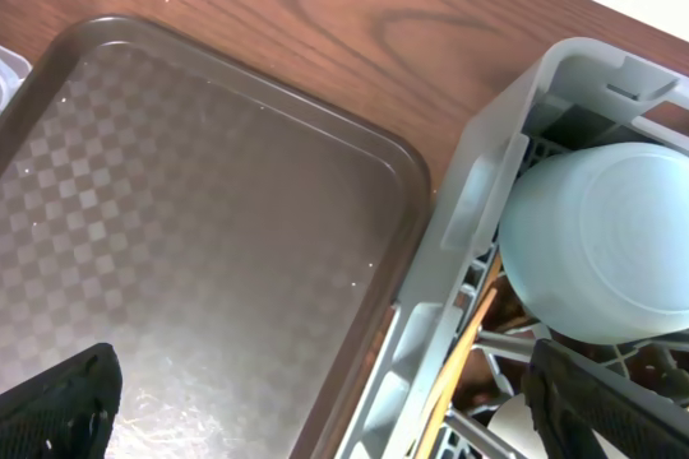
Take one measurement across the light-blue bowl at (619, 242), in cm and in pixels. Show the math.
Physical size ≈ 10.6 cm
Opposite edges: (612, 144), (612, 343)
Size in pixels = 343 − 144 = 199 px
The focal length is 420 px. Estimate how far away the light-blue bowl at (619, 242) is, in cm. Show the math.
Depth = focal length × physical size ÷ size in pixels = 420 × 10.6 ÷ 199 = 22.4 cm
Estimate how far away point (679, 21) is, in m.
0.331
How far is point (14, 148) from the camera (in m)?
0.300
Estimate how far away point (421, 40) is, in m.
0.332
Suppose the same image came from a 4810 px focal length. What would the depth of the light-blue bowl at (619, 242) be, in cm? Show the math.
Depth = focal length × physical size ÷ size in pixels = 4810 × 10.6 ÷ 199 = 256.2 cm
